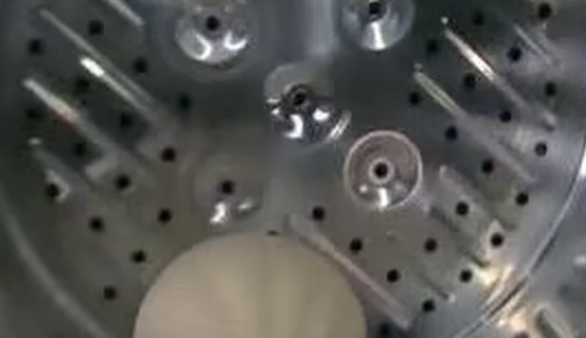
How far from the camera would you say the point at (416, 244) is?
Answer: 0.349 metres
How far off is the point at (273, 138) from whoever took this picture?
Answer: 0.332 metres
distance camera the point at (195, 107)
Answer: 0.326 metres
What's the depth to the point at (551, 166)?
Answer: 0.350 metres
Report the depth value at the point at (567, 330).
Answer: 0.313 metres
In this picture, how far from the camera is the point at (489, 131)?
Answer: 0.345 metres
